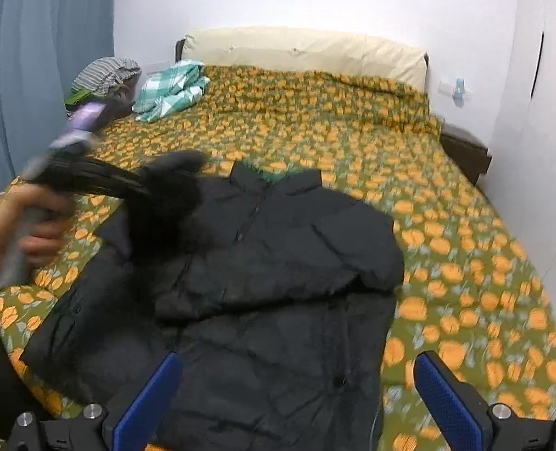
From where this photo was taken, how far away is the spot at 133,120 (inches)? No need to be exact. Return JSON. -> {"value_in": 52}
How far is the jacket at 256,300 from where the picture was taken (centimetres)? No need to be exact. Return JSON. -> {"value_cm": 34}
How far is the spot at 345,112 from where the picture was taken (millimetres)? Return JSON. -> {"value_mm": 1276}
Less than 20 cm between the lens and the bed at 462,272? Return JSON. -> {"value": false}
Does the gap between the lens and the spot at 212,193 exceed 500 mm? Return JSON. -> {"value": true}
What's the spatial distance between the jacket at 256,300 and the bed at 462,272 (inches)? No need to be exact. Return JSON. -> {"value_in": 15}
